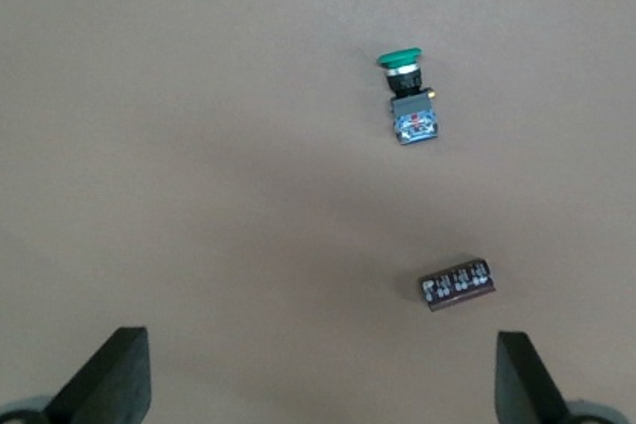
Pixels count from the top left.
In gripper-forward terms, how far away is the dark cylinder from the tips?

35 cm

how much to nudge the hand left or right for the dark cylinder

Right 9 cm

